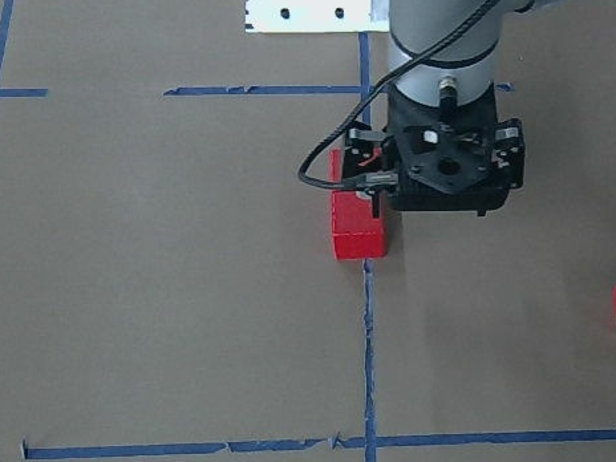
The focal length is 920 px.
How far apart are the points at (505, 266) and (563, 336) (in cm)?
9.5
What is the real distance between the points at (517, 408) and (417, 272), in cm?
16.8
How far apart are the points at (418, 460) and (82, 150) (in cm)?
48.0
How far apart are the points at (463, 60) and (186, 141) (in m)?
0.460
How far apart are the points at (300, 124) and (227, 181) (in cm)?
10.1
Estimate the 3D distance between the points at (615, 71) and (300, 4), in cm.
35.8
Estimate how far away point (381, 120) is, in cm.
97.7
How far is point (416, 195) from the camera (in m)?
0.622
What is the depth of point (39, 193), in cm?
92.5
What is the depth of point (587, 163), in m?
0.970
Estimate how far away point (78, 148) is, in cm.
95.3
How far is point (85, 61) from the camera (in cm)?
99.6
